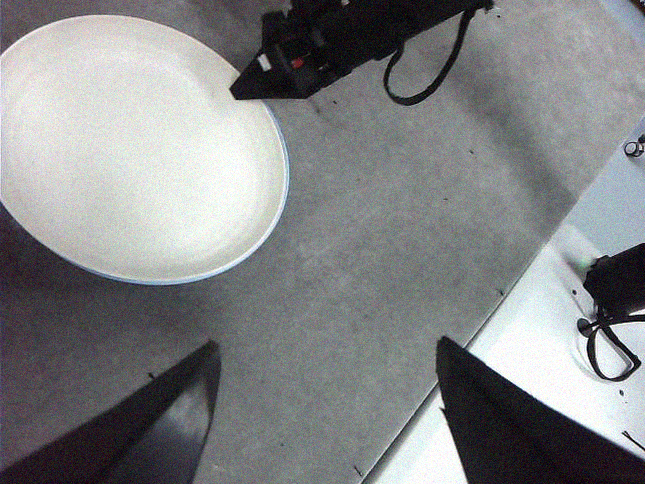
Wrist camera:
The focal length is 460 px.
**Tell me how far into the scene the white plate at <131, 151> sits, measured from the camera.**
roughly 323 millimeters

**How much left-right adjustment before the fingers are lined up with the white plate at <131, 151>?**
141 millimeters left

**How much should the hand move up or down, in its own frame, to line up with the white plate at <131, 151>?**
18 millimeters up

